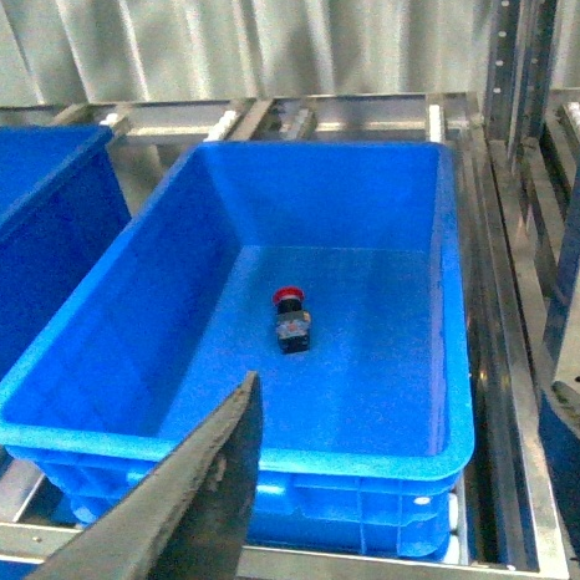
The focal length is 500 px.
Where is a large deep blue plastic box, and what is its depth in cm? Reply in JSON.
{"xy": [112, 346], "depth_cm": 46.3}
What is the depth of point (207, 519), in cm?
7.4
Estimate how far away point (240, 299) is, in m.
0.665
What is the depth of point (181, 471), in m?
0.072
